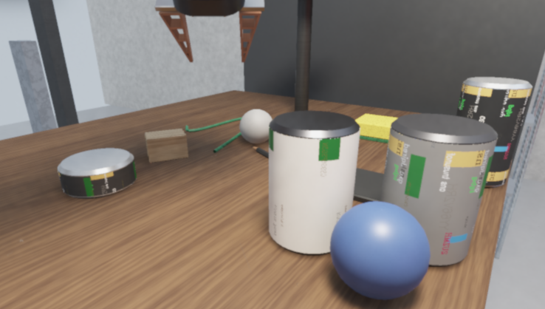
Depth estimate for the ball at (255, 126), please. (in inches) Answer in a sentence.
From where the picture was taken, the ball at (255, 126) is about 21.0 inches away.

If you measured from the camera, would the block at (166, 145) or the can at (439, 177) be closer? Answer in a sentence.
Looking at the block at (166, 145) and the can at (439, 177), the camera sits closer to the can.

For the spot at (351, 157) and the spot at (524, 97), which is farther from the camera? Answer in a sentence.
Of the two, the spot at (351, 157) and the spot at (524, 97), the farther is the spot at (524, 97).

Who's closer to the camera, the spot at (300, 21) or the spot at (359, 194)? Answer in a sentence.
Between the spot at (300, 21) and the spot at (359, 194), the lens is nearest to the spot at (359, 194).

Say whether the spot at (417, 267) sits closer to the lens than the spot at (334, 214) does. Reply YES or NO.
YES

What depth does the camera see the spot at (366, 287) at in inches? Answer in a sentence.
Seen from the camera, the spot at (366, 287) lies at a depth of 8.6 inches.

